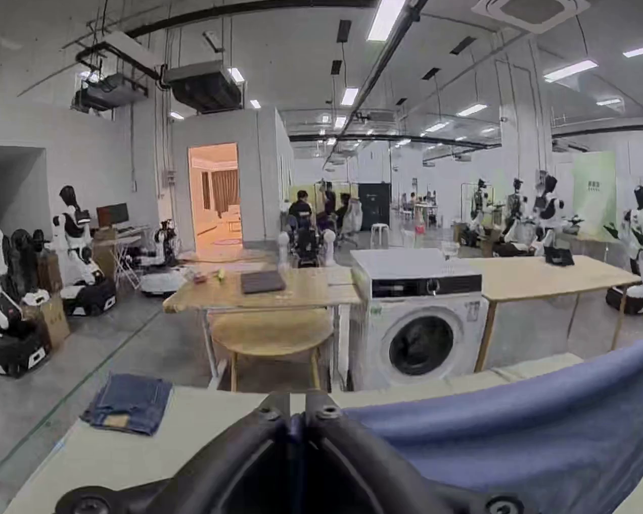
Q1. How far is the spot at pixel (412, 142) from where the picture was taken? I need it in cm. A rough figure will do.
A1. 746 cm

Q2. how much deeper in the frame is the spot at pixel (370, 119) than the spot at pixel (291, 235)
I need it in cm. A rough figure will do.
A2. 472 cm

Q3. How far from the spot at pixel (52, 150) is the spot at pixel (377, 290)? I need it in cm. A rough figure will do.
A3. 495 cm

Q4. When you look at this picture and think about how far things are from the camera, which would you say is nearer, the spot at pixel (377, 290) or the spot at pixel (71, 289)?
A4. The spot at pixel (377, 290)

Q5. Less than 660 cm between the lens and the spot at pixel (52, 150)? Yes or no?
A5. Yes

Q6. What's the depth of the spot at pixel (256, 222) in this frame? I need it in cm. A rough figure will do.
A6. 601 cm

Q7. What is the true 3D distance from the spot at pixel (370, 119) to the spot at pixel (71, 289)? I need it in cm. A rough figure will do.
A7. 788 cm

